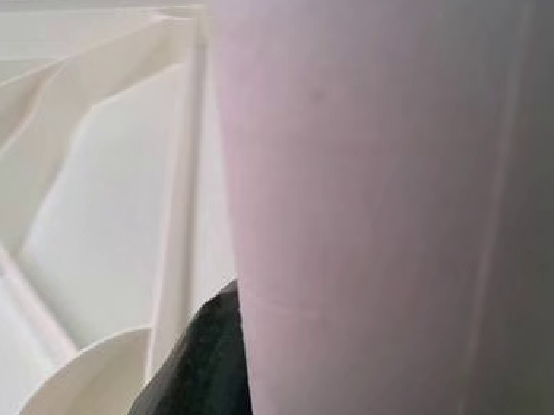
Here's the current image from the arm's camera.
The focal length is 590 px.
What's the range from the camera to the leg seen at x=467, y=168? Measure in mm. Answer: Roughly 44 millimetres.
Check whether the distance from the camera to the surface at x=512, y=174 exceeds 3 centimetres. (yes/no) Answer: yes
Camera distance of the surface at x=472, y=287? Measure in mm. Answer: About 49 millimetres from the camera.
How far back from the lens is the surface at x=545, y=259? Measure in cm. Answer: Somewhere near 4.7 centimetres.
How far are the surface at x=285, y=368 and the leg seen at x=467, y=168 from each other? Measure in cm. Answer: 2.4 centimetres or so.
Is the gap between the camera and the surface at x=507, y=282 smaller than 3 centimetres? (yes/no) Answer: no
